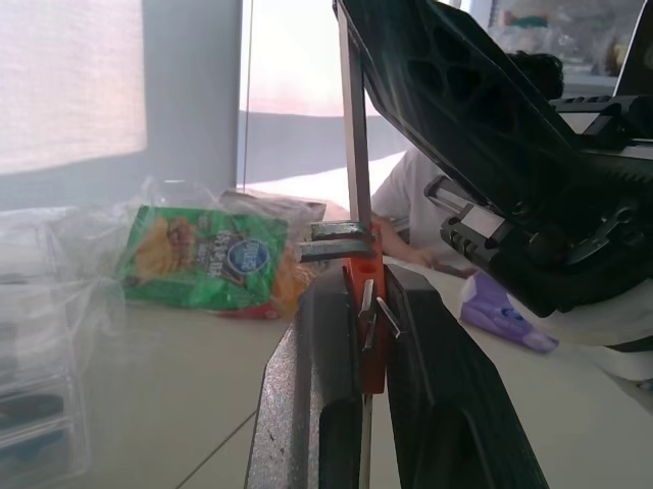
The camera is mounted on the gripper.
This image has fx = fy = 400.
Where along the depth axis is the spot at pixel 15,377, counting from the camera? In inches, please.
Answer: 11.2 inches
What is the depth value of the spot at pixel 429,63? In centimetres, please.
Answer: 8.3 centimetres
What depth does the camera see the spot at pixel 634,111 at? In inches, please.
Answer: 3.6 inches
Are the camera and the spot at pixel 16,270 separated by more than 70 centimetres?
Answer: nope
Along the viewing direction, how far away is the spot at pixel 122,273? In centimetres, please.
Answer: 53.5 centimetres
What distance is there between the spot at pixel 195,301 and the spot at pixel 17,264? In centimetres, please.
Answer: 18.8 centimetres
